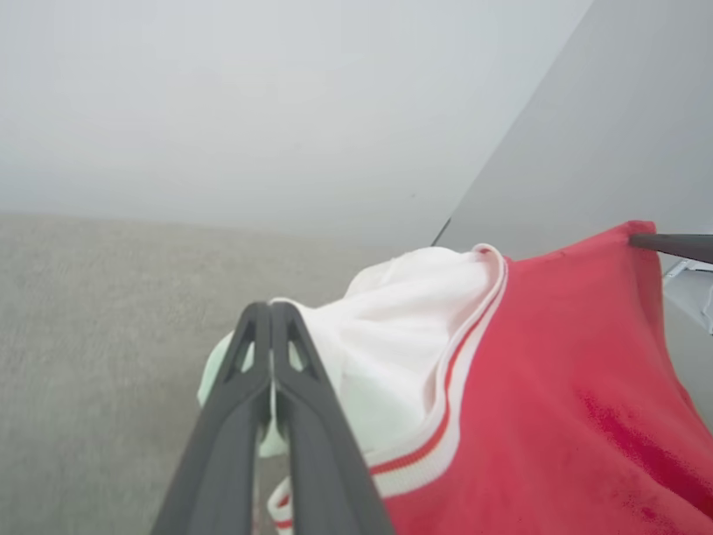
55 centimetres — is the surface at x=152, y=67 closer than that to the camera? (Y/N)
Y.
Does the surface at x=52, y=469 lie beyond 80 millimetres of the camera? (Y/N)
Y.
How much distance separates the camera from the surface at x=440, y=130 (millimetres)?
629 millimetres.
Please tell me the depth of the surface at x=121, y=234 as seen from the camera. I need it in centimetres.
31.3 centimetres.
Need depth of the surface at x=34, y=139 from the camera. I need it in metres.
0.439 metres.
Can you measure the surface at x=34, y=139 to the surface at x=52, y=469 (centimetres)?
43.1 centimetres.
